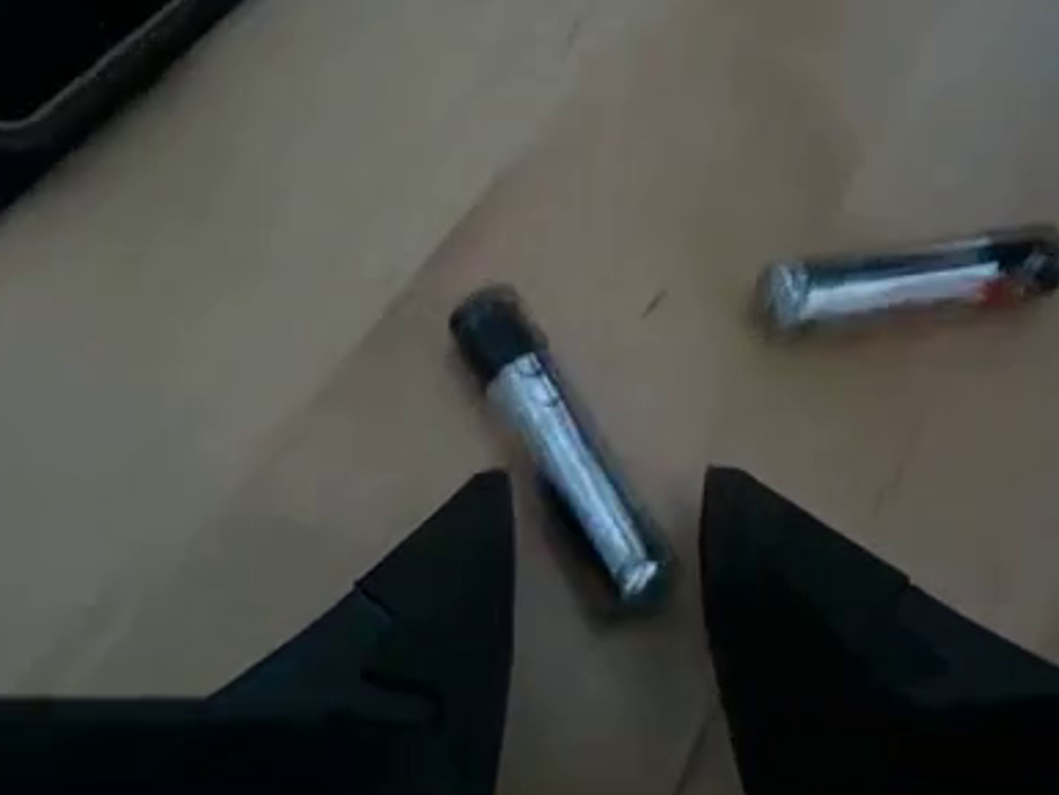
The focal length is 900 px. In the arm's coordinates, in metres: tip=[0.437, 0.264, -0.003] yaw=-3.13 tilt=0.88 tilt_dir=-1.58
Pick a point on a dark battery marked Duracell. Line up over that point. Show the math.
Dark battery marked Duracell: at (501, 342)
Where the gripper would land: (587, 508)
Offset right in the image ≈ -0.010 m
Offset up in the image ≈ 0.021 m
Image right, in the arm's axes = (cos(yaw), sin(yaw)) = (cos(-3.13), sin(-3.13)) = (-1.000, -0.012)
Image up, in the arm's axes = (-sin(yaw), cos(yaw)) = (0.012, -1.000)
Move = offset right * image right + offset up * image up = -0.010 * (-1.000, -0.012) + 0.021 * (0.012, -1.000) = (0.010, -0.021) m
New position = tip + move = (0.437, 0.264) + (0.010, -0.021) = (0.447, 0.243) m
Length of the move = sqrt(0.010^2 + (-0.021)^2) = 0.023 m
Lined up already (within 0.02 m)? 0.023 >= 0.02, so no
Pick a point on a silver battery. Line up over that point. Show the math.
Silver battery: at (997, 268)
Where the gripper would land: (587, 508)
Offset right in the image ≈ 0.058 m
Offset up in the image ≈ 0.034 m
Image right, in the arm's axes = (cos(yaw), sin(yaw)) = (cos(-3.13), sin(-3.13)) = (-1.000, -0.012)
Image up, in the arm's axes = (-sin(yaw), cos(yaw)) = (0.012, -1.000)
Move = offset right * image right + offset up * image up = 0.058 * (-1.000, -0.012) + 0.034 * (0.012, -1.000) = (-0.058, -0.035) m
New position = tip + move = (0.437, 0.264) + (-0.058, -0.035) = (0.379, 0.229) m
Length of the move = sqrt((-0.058)^2 + (-0.035)^2) = 0.068 m
Lined up already (within 0.02 m)? 0.068 >= 0.02, so no
